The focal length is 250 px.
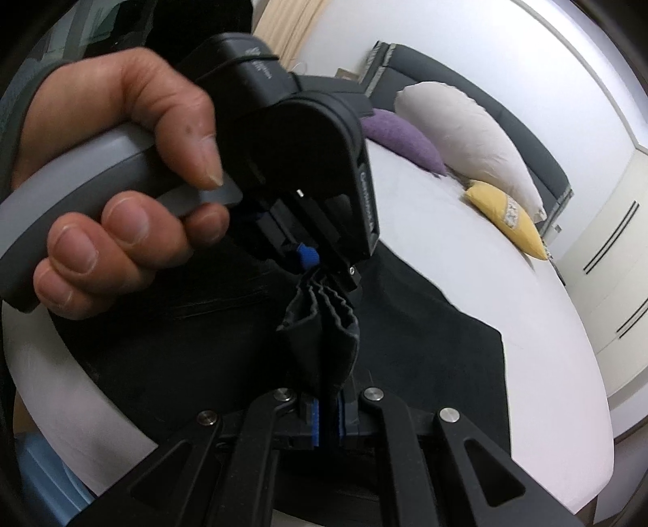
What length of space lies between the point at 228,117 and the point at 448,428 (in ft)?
0.431

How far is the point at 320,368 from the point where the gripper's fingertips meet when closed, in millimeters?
41

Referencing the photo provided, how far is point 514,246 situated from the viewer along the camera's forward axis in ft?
2.482

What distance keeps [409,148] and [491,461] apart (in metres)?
1.010

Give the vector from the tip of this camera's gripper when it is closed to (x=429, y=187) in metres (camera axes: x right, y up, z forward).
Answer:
(0.320, 0.324, 0.551)

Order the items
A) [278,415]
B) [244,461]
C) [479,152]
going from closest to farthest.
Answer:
[244,461] → [278,415] → [479,152]

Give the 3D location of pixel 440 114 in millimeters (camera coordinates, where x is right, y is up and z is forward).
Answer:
(642, 929, 1046)

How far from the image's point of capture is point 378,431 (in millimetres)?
69

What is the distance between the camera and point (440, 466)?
0.054m

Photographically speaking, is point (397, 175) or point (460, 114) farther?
point (460, 114)

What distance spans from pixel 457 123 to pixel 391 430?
1.492 m

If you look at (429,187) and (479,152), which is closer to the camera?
(429,187)

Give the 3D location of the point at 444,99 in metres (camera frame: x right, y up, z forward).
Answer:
(0.686, 1.042, 1.019)

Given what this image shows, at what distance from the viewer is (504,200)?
78.1 cm

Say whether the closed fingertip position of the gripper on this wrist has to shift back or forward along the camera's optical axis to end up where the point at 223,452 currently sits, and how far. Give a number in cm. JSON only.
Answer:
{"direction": "back", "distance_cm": 6.8}

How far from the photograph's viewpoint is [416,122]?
1.140m

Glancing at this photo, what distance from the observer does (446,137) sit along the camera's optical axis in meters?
1.070

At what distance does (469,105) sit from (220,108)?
1.604m

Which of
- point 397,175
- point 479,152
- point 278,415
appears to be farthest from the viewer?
point 479,152

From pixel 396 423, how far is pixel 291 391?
0.040 metres

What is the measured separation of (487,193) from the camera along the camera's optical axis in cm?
80.1

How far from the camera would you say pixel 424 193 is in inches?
24.16

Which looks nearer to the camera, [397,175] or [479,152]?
[397,175]

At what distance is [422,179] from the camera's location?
0.716 m

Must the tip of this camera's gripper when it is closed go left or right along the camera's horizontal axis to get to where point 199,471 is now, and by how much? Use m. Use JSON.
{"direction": "left", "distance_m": 0.034}

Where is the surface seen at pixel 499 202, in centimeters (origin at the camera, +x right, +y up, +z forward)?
(69.1, 31.3, 77.5)

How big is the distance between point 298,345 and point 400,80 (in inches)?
86.30
